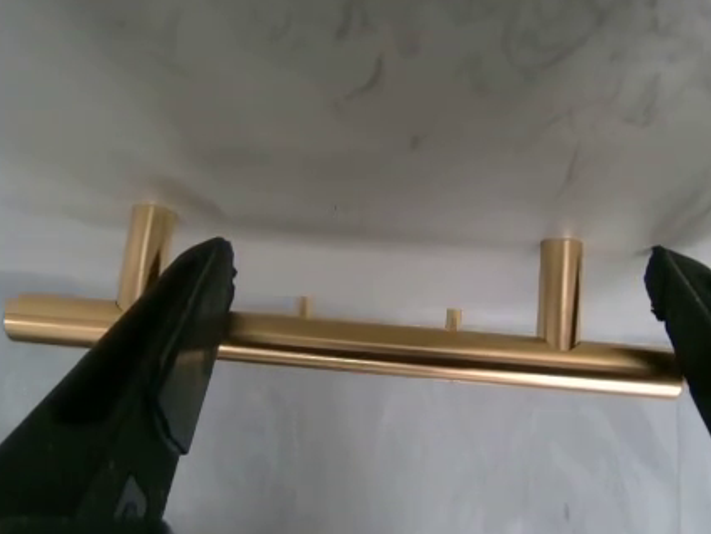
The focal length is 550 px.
Query: Taking 19 cm as the threshold, is point (695, 514) beyond it from the camera?
Result: yep
Query: For the log: distance between point (534, 454) and point (352, 501)?
Result: 17.5 cm
Query: Point (609, 492) to point (295, 432), how far?
Result: 29.8 cm
